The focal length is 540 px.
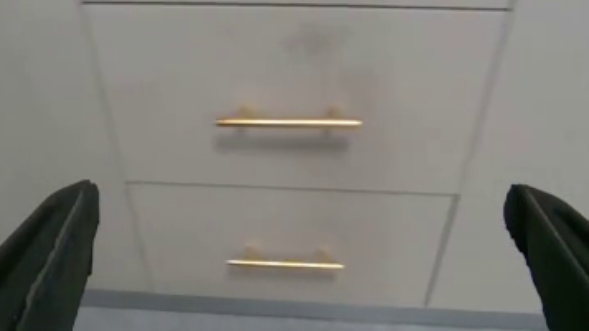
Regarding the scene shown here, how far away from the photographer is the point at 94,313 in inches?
32.47

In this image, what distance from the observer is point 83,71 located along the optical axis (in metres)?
0.589

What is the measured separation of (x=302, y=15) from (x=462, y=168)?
270mm

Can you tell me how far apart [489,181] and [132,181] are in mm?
444

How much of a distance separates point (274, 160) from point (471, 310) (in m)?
0.422

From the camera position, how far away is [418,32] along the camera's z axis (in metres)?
0.548

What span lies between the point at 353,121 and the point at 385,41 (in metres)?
0.093

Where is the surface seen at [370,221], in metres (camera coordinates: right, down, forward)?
(0.100, 0.075, 0.717)

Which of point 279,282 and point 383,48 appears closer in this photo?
point 383,48

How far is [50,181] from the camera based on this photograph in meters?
0.695

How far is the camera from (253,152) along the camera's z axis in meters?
0.648

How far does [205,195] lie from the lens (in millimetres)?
697

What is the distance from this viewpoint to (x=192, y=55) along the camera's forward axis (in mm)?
569

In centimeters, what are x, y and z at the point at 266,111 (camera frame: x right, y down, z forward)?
(-3.2, -6.0, 61.3)

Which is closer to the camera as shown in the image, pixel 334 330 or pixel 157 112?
pixel 157 112

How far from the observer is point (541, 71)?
57.4cm

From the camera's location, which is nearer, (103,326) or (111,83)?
(111,83)

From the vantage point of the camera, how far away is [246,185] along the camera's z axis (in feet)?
2.244

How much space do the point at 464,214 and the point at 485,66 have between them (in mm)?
213

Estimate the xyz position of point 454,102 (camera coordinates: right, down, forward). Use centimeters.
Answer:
(17.1, -6.6, 59.9)

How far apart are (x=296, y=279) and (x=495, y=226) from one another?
0.292 meters
